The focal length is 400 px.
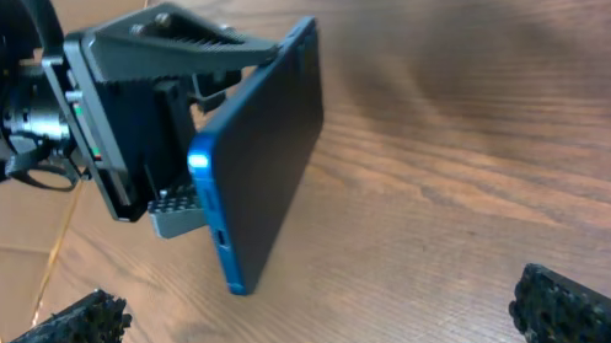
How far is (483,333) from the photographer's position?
271 mm

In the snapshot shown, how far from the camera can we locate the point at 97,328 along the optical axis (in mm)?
89

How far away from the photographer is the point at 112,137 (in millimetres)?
187

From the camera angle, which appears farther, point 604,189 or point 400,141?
point 400,141

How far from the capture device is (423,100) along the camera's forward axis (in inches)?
13.91

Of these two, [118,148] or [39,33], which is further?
[39,33]

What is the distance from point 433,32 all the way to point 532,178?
165 mm

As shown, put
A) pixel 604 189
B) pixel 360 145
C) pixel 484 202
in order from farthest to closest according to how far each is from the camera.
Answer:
pixel 360 145 > pixel 484 202 > pixel 604 189

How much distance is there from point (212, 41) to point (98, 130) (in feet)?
0.226

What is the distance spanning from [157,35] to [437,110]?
23.8cm

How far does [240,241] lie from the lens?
14.8 cm

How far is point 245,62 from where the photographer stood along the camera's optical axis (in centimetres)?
17.3

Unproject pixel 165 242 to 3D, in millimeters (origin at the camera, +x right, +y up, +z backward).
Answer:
(-198, -101, -561)

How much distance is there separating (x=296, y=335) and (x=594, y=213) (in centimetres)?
25.7

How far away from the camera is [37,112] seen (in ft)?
0.678

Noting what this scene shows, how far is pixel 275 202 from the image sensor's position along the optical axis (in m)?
0.184

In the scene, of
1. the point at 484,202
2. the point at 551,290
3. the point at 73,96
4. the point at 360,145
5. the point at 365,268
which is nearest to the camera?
the point at 551,290

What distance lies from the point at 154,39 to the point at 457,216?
24.3 cm

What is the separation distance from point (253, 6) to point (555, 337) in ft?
1.950

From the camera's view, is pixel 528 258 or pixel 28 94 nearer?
pixel 28 94

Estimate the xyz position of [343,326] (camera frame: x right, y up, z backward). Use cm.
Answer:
(3.2, -13.2, -34.2)

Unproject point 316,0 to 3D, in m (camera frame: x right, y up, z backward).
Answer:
(0.014, 0.213, -0.494)

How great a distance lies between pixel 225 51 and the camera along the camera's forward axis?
0.171m
